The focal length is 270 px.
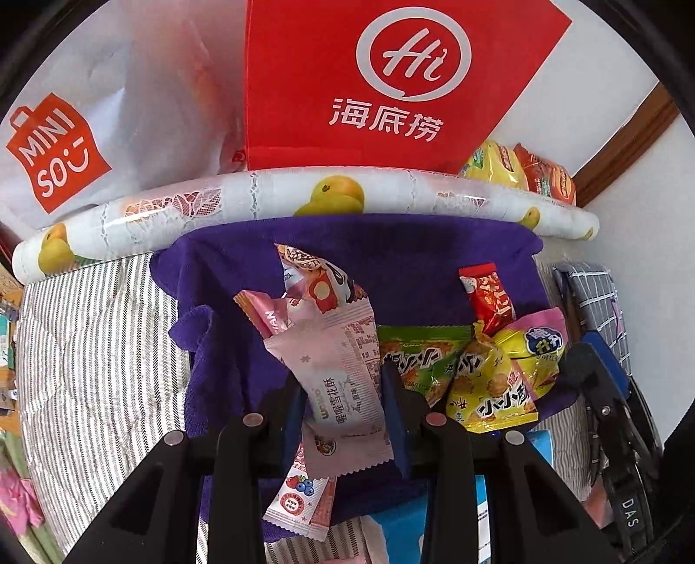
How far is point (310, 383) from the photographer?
0.103 m

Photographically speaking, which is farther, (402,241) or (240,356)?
(402,241)

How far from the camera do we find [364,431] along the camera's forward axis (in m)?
0.102

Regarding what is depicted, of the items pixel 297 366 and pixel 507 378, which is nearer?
pixel 297 366

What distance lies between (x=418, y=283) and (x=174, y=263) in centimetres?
19.7

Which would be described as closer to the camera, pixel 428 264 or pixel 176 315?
pixel 176 315

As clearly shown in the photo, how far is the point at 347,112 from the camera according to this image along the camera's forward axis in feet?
0.551

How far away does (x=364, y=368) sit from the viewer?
0.109 metres

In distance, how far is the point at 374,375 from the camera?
0.109m

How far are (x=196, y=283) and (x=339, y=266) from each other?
0.363ft

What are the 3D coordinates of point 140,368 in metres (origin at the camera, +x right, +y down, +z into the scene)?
(-0.153, 0.050, 0.154)

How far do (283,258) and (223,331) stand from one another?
0.058 metres

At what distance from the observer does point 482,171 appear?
0.883 feet

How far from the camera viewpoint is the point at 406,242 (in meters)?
0.224

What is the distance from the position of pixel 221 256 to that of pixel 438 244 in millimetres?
186

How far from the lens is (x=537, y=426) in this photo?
211 millimetres

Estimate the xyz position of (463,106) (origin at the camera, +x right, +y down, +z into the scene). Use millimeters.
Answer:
(101, -163, 162)

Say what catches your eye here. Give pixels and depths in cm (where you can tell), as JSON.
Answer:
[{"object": "purple cloth", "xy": [391, 247], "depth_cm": 22.3}, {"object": "striped bed", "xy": [96, 330]}, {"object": "rolled duck-print sheet", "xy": [304, 200], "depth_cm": 17.7}, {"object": "pale pink packet", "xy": [339, 369], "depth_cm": 10.6}, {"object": "strawberry-print packet", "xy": [302, 497], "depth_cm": 11.9}, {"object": "white bag", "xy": [100, 109]}]
